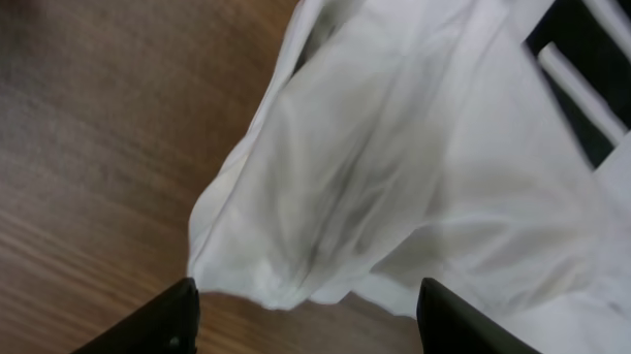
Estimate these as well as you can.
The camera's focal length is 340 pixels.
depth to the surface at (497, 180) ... 17.0 cm
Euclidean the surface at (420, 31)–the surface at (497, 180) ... 8.4 cm
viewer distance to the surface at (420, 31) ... 14.0 cm
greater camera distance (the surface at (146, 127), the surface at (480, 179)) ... The surface at (480, 179)
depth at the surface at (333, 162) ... 15.3 cm
